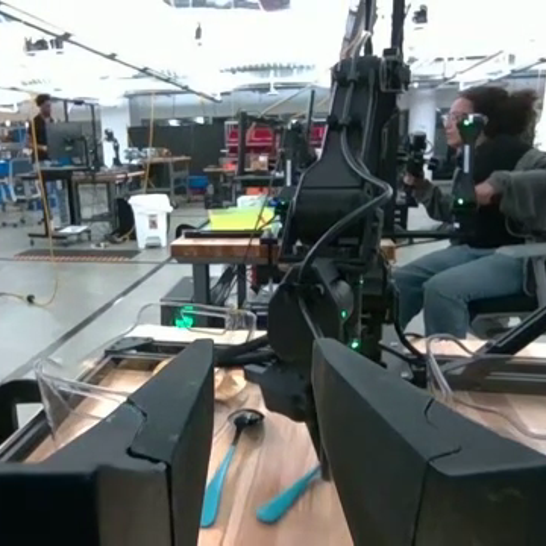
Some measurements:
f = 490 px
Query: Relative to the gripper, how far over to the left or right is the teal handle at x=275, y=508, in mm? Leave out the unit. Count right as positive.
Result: 36
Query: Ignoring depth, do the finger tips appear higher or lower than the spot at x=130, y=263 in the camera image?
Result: lower
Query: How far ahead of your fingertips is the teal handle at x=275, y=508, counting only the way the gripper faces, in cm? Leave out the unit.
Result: 24.9
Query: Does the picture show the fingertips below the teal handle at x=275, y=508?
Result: no
